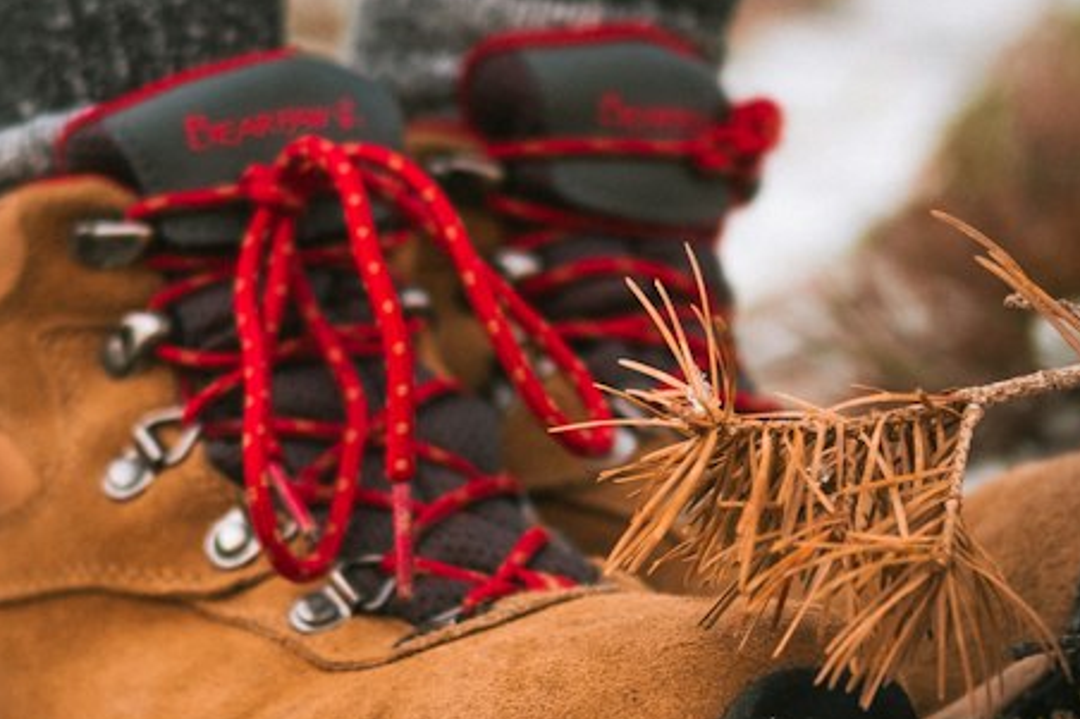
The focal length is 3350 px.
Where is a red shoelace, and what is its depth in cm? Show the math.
Position in the image: (354, 357)
Opposite edges: (242, 177), (505, 595)
Size in the image = sqrt((505 - 242)**2 + (595 - 177)**2) = 494 px
True size ~ 13.2 cm
Distance = focal length * true size / size in the image = 3350 * 13.2 / 494 = 89.5 cm
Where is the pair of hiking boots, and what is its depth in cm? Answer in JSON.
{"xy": [397, 502], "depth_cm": 88.3}
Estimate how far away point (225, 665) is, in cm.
87.9
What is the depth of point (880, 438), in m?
0.74
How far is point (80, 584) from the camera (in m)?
0.90
